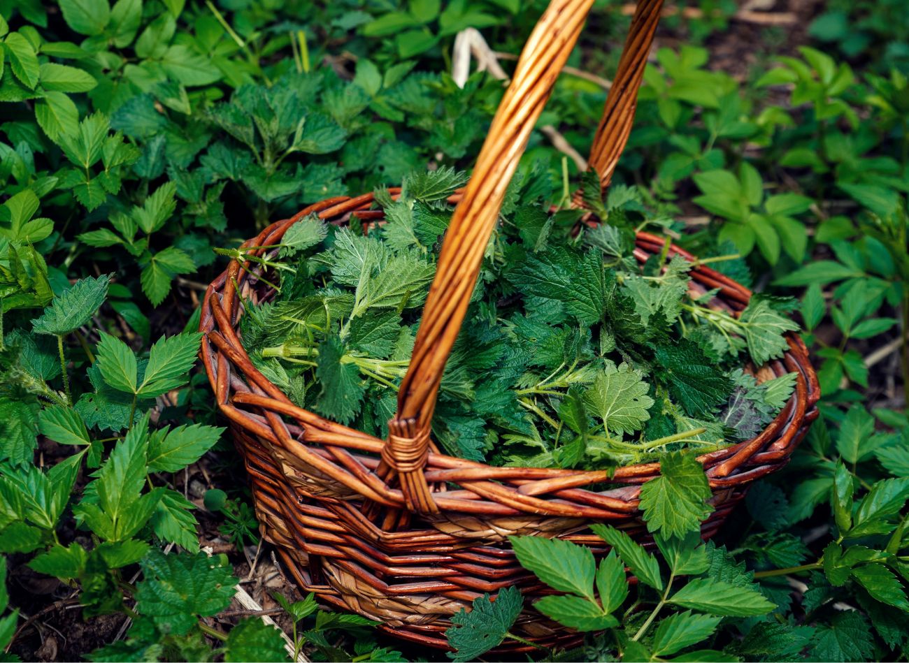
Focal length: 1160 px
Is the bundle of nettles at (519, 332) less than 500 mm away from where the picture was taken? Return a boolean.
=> False
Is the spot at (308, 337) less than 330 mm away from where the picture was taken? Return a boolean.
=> False
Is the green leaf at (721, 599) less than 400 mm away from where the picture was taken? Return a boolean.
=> False
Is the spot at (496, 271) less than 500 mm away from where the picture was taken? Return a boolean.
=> False
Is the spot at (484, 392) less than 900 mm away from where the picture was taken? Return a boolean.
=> True
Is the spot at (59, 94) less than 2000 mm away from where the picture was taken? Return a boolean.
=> True
